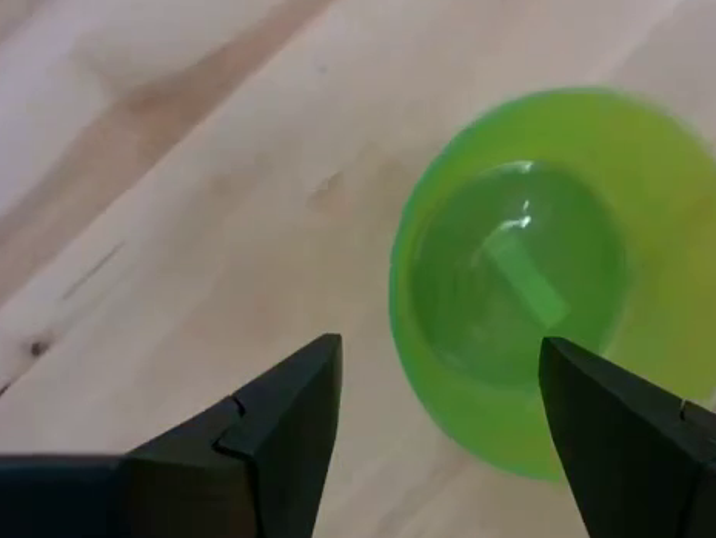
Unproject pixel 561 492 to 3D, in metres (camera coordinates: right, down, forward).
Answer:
(0.083, 0.092, 0.196)

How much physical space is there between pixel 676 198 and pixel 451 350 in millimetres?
96

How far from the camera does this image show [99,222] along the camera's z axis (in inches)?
6.91

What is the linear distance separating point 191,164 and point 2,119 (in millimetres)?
59

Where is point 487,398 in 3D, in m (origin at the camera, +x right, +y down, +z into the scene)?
(0.050, 0.050, 0.188)

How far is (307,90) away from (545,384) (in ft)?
0.427

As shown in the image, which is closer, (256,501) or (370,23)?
(256,501)

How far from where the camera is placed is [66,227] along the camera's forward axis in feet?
0.574

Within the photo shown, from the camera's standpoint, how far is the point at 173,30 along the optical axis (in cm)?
17.4

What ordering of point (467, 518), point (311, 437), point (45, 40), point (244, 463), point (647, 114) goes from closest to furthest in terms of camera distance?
point (244, 463) < point (311, 437) < point (647, 114) < point (45, 40) < point (467, 518)

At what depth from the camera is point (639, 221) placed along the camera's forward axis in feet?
0.601

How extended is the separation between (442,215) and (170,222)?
0.096 m

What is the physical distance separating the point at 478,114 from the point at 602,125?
47 millimetres

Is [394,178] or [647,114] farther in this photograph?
[394,178]

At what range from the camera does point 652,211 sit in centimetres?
17.5

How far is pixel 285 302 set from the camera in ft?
0.597

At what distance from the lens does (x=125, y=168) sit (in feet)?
0.575

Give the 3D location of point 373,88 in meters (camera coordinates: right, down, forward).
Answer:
(0.006, -0.065, 0.180)

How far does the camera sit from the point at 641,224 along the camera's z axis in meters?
0.183

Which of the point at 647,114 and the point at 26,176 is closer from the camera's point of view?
the point at 647,114

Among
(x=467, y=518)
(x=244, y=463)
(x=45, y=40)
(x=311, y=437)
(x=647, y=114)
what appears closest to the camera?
(x=244, y=463)

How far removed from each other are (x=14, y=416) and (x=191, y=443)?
14.9 centimetres

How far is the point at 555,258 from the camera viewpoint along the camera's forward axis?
0.189m
